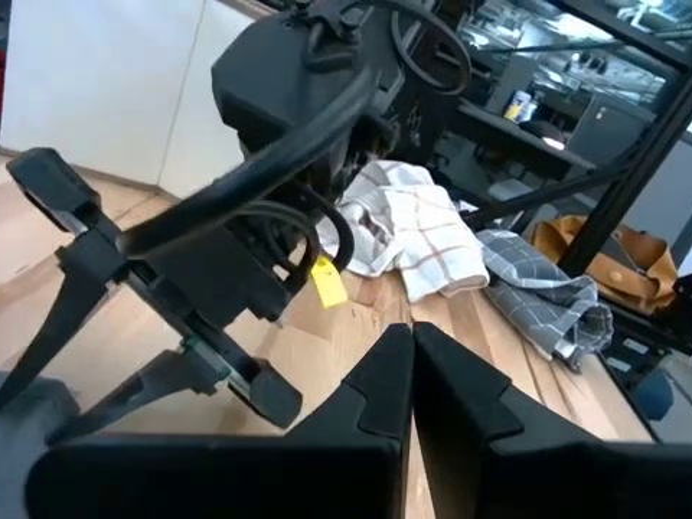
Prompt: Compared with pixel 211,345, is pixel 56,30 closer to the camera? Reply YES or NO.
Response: NO

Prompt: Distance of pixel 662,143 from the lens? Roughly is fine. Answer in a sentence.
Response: It's about 67cm away.

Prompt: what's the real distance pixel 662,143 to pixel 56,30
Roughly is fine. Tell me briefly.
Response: roughly 76cm

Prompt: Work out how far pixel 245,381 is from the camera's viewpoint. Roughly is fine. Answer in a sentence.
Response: The depth is 24cm.

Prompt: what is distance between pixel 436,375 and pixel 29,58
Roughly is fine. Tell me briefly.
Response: Around 49cm.

